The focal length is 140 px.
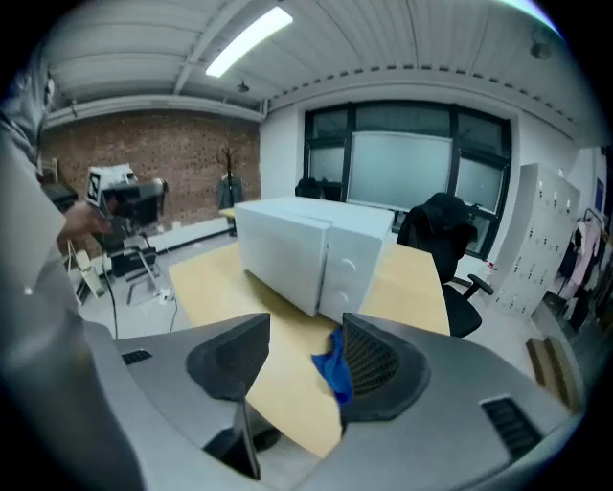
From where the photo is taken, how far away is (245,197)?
3146 millimetres

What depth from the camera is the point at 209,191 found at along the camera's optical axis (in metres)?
2.469

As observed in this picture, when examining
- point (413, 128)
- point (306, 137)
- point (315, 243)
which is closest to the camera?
point (315, 243)

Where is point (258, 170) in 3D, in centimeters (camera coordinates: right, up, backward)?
(-109.5, 174.7, -318.2)

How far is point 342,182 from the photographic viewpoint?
2.495 metres

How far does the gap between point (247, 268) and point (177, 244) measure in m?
2.714

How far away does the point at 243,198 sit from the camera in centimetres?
295.0

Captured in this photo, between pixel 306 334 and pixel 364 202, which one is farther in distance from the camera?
pixel 364 202

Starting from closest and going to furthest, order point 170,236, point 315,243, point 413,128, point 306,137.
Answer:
point 315,243, point 413,128, point 170,236, point 306,137

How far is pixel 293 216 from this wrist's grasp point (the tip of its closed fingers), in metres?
0.239

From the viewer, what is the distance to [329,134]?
242.8 centimetres

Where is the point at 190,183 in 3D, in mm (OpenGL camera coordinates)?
(-2070, 1082, -2133)

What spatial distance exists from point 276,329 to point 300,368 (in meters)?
0.114

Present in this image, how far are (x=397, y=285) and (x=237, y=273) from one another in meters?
0.624

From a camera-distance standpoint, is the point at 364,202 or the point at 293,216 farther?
the point at 364,202

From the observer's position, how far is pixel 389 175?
207.6 cm

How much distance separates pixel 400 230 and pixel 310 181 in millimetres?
1882

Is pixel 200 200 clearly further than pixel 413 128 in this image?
Yes

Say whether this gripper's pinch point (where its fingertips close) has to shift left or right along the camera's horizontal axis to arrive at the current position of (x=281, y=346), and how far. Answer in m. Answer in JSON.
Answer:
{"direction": "left", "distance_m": 0.045}

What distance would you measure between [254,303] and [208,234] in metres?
2.928

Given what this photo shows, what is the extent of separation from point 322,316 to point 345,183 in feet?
8.446

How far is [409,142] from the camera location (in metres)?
1.690

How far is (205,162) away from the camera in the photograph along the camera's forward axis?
222.8cm

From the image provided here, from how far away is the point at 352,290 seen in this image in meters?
0.274

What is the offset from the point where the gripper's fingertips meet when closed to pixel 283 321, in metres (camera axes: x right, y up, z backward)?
(-0.045, -0.154, -0.245)

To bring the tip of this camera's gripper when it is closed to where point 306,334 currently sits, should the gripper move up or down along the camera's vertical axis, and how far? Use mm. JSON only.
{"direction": "down", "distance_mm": 170}

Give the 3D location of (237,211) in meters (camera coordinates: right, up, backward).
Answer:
(-0.220, 0.104, -0.447)
